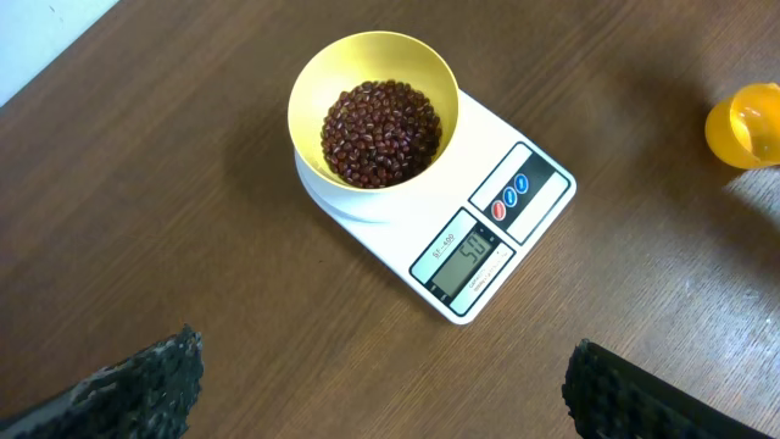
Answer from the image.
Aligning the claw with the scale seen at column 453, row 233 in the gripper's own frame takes 5.0 cm right and 7.4 cm down.
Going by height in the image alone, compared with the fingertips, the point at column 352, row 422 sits lower.
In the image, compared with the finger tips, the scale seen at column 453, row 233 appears higher.
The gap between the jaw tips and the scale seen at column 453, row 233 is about 22.3 cm.
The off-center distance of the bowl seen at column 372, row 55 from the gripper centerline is 1.4 cm left.
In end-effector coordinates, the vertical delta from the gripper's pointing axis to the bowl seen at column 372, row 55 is 5.3 cm up.
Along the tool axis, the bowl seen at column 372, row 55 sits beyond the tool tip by 25.2 cm.
